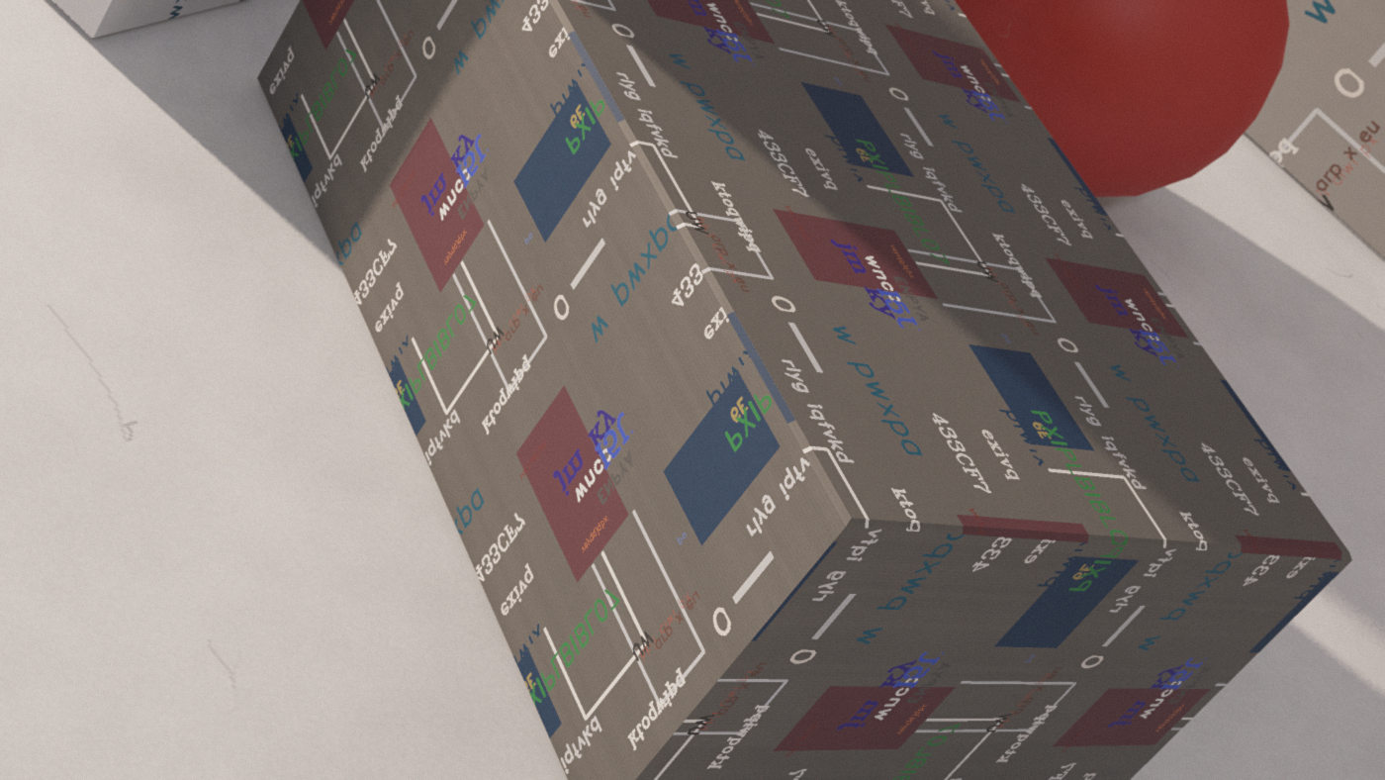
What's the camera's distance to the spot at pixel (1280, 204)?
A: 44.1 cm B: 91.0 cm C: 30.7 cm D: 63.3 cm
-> D
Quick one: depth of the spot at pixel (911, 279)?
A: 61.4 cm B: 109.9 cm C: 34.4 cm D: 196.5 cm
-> C
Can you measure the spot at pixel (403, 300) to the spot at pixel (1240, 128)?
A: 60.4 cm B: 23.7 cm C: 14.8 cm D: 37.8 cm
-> B
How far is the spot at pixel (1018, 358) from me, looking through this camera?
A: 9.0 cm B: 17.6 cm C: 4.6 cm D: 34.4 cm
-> D
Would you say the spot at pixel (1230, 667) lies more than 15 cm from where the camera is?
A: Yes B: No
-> A
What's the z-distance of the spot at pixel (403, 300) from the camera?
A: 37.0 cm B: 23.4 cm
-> A
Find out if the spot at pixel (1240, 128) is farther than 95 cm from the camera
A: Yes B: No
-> B
